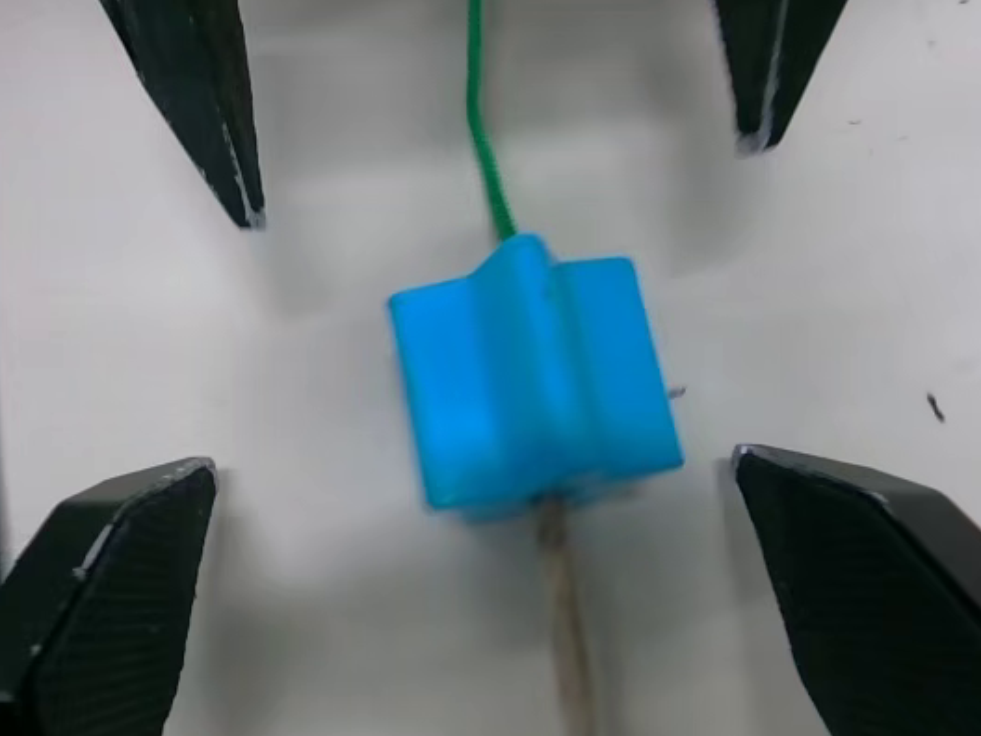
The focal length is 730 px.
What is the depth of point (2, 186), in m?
0.124
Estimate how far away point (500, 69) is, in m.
0.125
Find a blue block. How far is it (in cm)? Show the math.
Position in the image: (537, 394)
Opposite edges: (407, 401), (651, 342)
Span in pixels = √((651 − 407)² + (401 − 342)²) = 251 px
Real span ≈ 3.2 cm
Distance from the camera = focal length × real span ÷ span in pixels = 730 × 3.2 ÷ 251 = 9.3 cm
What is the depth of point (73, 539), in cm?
6.8
